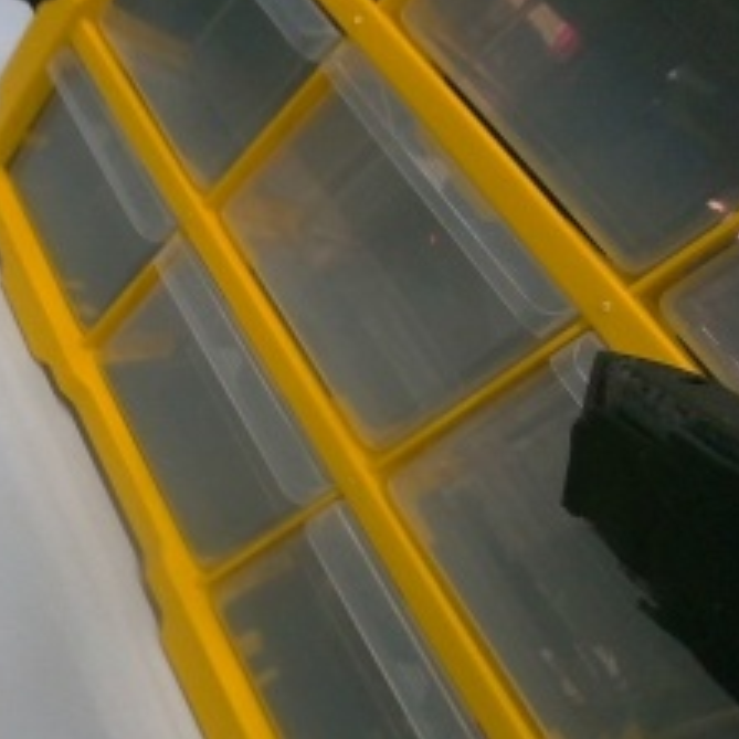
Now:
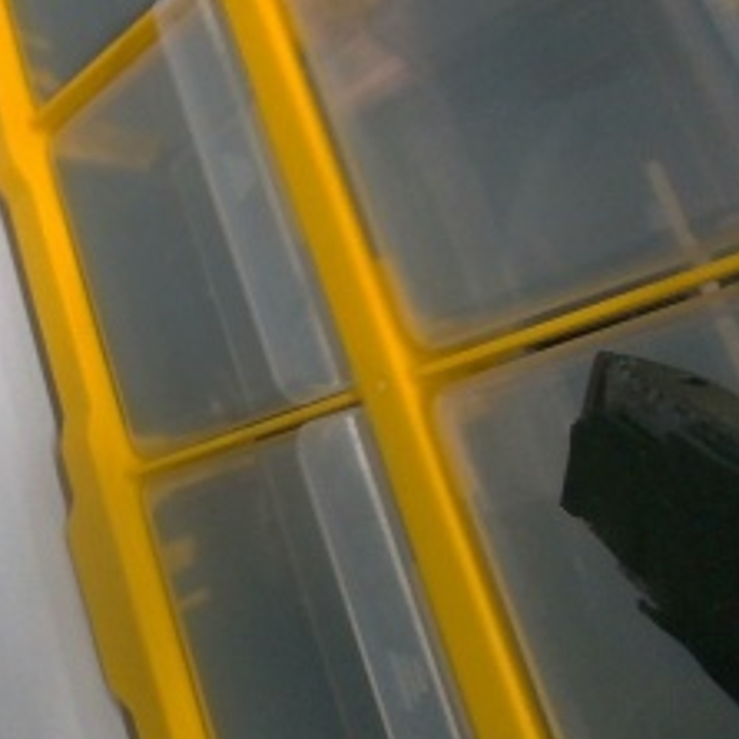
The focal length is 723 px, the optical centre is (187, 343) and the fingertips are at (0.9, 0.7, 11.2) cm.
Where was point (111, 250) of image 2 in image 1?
[155, 423]
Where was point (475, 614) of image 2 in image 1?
[449, 625]
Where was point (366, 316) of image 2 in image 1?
[332, 436]
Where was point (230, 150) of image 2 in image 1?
[221, 344]
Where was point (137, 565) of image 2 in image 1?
[218, 653]
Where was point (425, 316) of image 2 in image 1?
[372, 428]
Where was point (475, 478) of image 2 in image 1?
[430, 533]
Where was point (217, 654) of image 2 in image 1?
[291, 714]
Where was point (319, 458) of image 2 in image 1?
[324, 540]
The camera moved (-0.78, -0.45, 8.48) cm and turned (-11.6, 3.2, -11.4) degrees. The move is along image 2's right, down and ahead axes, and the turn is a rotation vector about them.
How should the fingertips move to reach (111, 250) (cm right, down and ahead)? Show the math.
Same point in image 1: (155, 423)
Lens distortion: small
Corrected for the turn = (155, 423) rotated by (11.6, -3.2, 11.4) degrees = (114, 265)
Shift in y = 265 − 250 = 15 px
Pixels from centre = 265 − 343 = -78 px
Depth = (focal length × move down − pixels from centre × move ahead) ÷ shift = (723 × (-0.45) − (-78) × 8.48) ÷ 15 = (-325.35 − (-661.44)) ÷ 15 = 336.09 ÷ 15 = 22.4 cm
Right of the camera = (x − centre x) × depth ÷ focal length = (111 − 187) × 22.4 ÷ 723 = -2.4 cm
Down from the camera = (y − centre y) × depth ÷ focal length = (250 − 343) × 22.4 ÷ 723 = -2.9 cm
From the fingertips = (right, down, depth) − fingertips = (-2.4, -2.9, 22.4) − (0.9, 0.7, 11.2) = (-3.3, -3.6, 11.2) cm
Is that point where the fingertips would close? no
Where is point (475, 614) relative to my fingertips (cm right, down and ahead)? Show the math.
Same point in image 1: (449, 625)
Lens distortion: small
Corrected for the turn = (449, 625) rotated by (11.6, -3.2, 11.4) degrees = (348, 502)
Shift in x = 348 − 475 = -127 px
Pixels from centre = 348 − 187 = 161 px
Depth = (focal length × move right − pixels from centre × move ahead) ÷ shift = (723 × (-0.78) − 161 × 8.48) ÷ (-127) = (-563.94 − 1365.28) ÷ (-127) = -1929.22 ÷ (-127) = 15.2 cm
Right of the camera = (x − centre x) × depth ÷ focal length = (475 − 187) × 15.2 ÷ 723 = 6.1 cm
Down from the camera = (y − centre y) × depth ÷ focal length = (614 − 343) × 15.2 ÷ 723 = 5.7 cm
From the fingertips = (right, down, depth) − fingertips = (6.1, 5.7, 15.2) − (0.9, 0.7, 11.2) = (5.2, 5.0, 4.0) cm
Is that point where the fingertips would close? no
